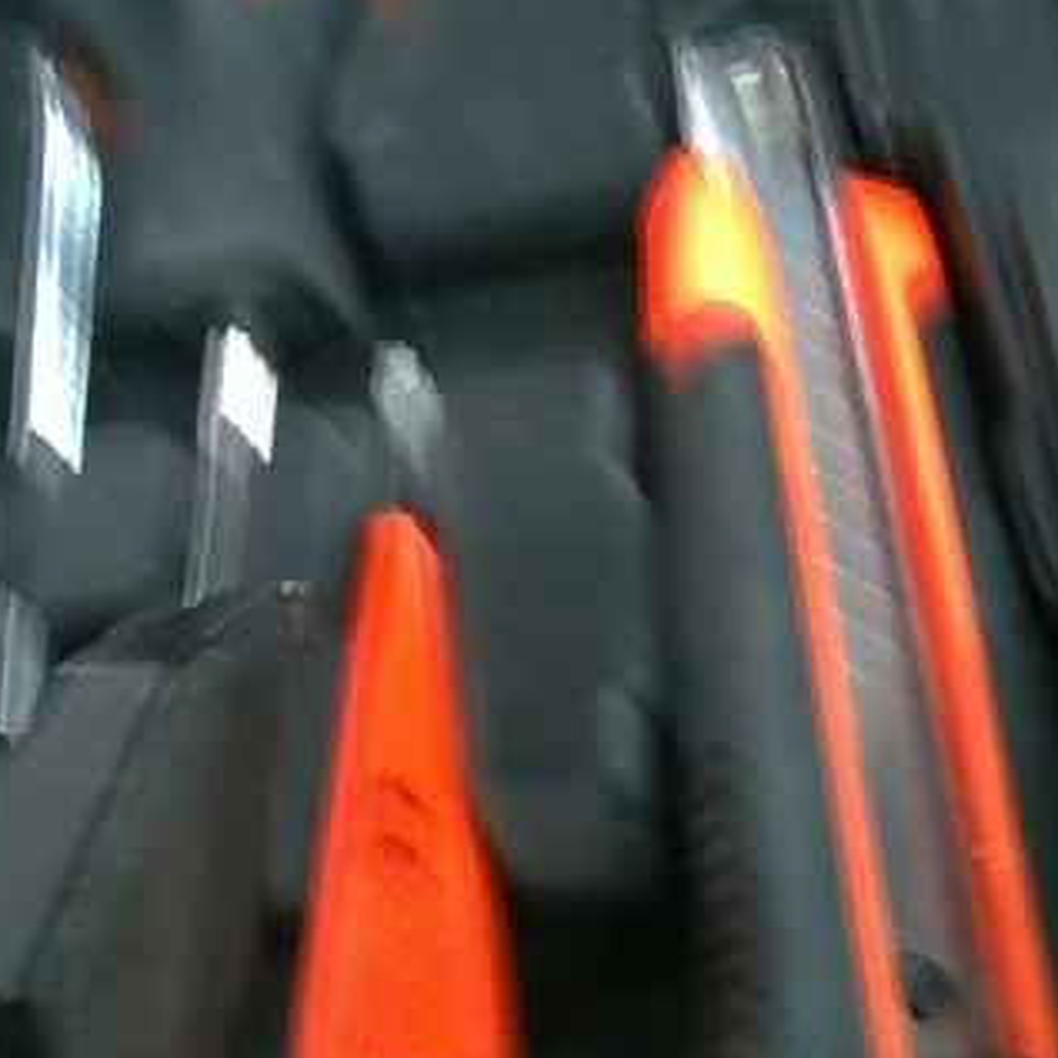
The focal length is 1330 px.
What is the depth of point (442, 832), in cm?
11.1
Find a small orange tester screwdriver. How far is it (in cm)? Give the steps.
Position in the image: (395, 956)
Endpoints: (308, 909), (502, 909)
Size in pixels = 502 - 308 = 194 px
True size ≈ 1.6 cm
Distance from the camera = focal length × true size / size in pixels = 1330 × 1.6 / 194 = 11.0 cm
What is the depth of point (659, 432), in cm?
12.4
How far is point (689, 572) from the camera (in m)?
0.11
